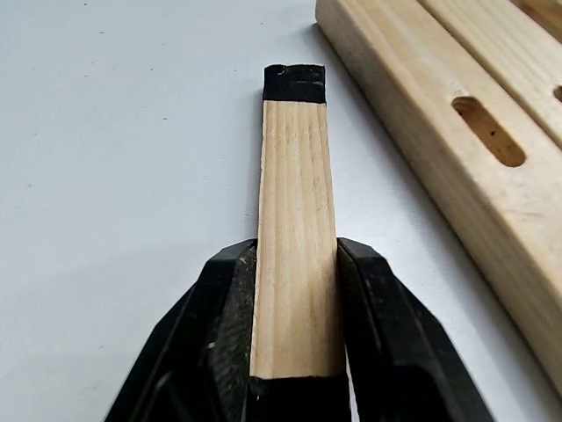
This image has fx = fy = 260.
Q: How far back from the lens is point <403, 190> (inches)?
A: 4.3in
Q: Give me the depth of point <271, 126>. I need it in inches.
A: 4.2in
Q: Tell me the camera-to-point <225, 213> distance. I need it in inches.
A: 4.1in
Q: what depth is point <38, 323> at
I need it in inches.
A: 3.5in
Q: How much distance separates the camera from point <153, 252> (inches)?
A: 3.8in
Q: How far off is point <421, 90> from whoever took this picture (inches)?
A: 4.1in
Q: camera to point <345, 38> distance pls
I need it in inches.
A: 5.1in
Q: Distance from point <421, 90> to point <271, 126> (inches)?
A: 2.3in
